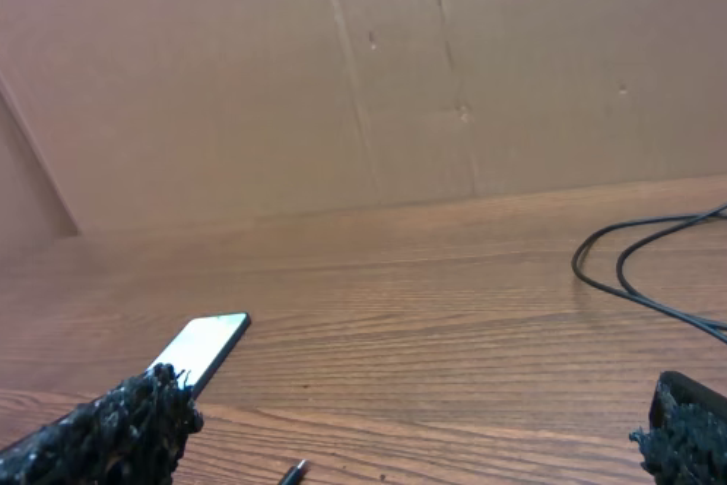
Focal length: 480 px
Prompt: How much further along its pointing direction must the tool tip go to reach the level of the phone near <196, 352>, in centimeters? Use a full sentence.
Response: The gripper's remaining advance to be level with the phone near <196, 352> is 28.9cm.

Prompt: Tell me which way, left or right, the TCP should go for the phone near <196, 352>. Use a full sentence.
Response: For alignment with the phone near <196, 352>, the direction of travel is left.

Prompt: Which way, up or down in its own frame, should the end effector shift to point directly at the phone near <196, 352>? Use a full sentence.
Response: In gripper coordinates, pointing straight at the phone near <196, 352> requires the gripper to move down.

